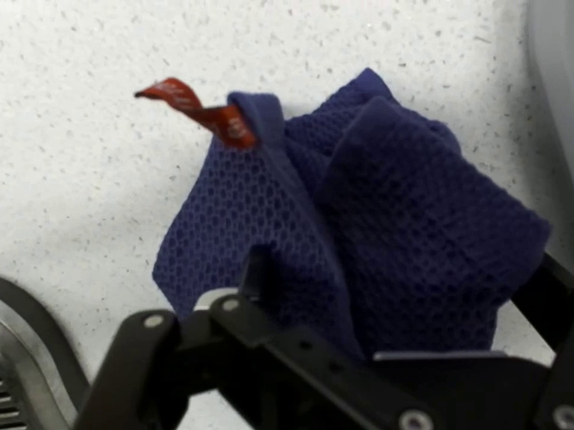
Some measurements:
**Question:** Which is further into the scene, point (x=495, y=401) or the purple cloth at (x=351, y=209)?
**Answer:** The purple cloth at (x=351, y=209).

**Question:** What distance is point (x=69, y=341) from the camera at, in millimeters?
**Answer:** 294 millimeters.

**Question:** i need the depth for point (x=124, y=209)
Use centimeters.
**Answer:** 24.1 centimeters.

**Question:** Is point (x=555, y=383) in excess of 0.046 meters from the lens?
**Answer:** Yep.

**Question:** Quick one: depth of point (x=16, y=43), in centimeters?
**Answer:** 22.0 centimeters.

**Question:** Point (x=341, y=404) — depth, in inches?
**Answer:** 2.9 inches.

